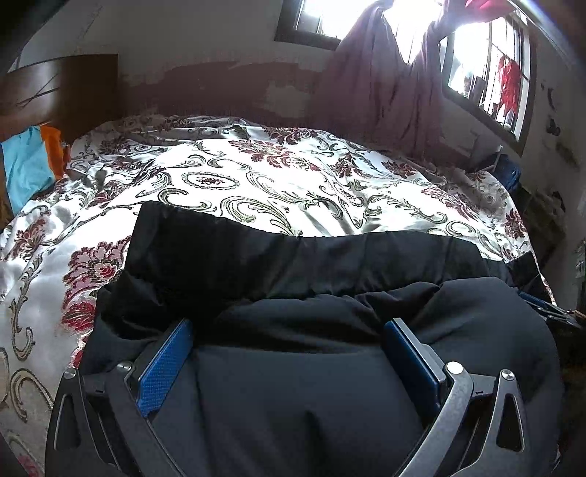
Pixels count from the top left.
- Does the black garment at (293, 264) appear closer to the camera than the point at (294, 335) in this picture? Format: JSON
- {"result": false}
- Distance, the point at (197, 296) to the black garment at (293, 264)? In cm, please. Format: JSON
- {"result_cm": 5.5}
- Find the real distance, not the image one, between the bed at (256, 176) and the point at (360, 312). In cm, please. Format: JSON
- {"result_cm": 28.5}
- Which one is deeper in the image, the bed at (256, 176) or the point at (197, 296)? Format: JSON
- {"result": "bed at (256, 176)"}
